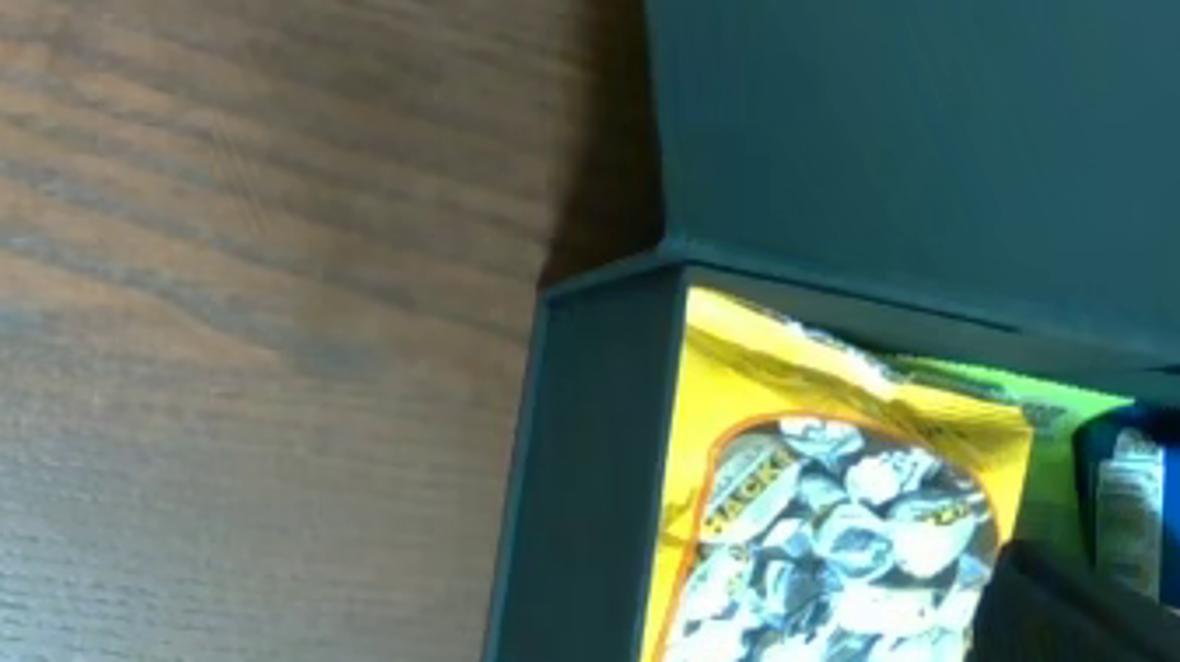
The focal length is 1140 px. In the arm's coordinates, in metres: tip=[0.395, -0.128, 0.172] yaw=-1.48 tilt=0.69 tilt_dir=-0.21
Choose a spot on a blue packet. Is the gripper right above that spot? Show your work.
Blue packet: pixel (1178, 478)
Spot straight below the gripper: (252, 484)
Gap right in the image ≈ 0.222 m
Gap up in the image ≈ 0.003 m
Image right, in the arm's axes = (cos(yaw), sin(yaw)) = (cos(-1.48), sin(-1.48)) = (0.091, -0.996)
Image up, in the arm's axes = (-sin(yaw), cos(yaw)) = (0.996, 0.091)
Move = gap right × image right + gap up × image up = 0.222 × (0.091, -0.996) + 0.003 × (0.996, 0.091) = (0.023, -0.221) m
Goal = tip + move = (0.395, -0.128) + (0.023, -0.221) = (0.418, -0.349) m
Length of the move = √(0.023² + (-0.221)²) = 0.222 m
Lined up (within 0.02 m)? 0.222 ≥ 0.02, so no
